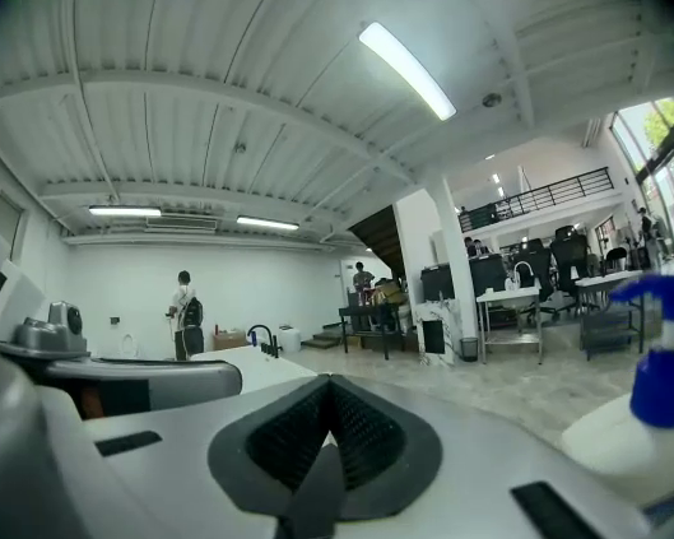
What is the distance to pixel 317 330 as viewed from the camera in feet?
18.298

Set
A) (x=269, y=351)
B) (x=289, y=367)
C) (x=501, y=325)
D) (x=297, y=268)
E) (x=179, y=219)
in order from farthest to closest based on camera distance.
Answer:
(x=297, y=268)
(x=179, y=219)
(x=501, y=325)
(x=269, y=351)
(x=289, y=367)

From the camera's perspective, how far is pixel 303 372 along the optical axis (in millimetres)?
1158

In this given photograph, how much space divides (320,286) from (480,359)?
4601 millimetres

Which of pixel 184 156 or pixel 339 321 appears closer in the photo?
pixel 184 156

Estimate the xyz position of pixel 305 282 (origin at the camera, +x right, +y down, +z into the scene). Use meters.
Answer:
(-0.946, 0.373, 5.658)

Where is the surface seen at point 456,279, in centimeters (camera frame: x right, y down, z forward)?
(177.0, 13.0, 261.0)

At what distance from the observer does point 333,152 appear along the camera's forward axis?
2.566 metres

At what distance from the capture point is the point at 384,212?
14.327 feet

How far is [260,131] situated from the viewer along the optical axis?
1981 millimetres

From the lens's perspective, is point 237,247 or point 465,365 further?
point 237,247

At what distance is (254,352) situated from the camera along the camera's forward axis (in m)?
1.891

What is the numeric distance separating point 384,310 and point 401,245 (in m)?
1.292

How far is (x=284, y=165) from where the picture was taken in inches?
105.21

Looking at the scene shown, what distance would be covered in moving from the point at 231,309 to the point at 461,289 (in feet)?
15.791

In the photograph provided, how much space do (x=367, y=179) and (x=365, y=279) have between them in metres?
2.599

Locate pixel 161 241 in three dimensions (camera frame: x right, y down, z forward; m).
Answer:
(-4.154, -0.742, 3.597)

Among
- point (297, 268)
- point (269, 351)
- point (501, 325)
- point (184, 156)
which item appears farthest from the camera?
point (297, 268)

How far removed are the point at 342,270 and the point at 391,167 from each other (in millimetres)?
4036

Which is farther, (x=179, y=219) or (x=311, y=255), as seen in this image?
(x=311, y=255)

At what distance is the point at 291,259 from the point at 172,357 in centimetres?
396.8

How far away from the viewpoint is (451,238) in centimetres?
270.1

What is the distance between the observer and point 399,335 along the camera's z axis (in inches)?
131.68
